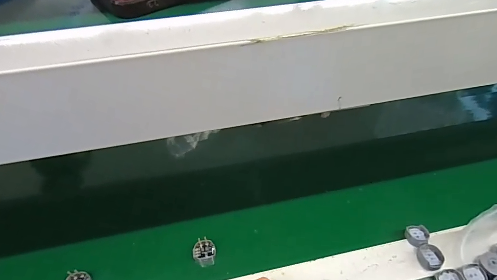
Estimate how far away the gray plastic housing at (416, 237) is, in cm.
39.6
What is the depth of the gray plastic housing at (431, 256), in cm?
37.4
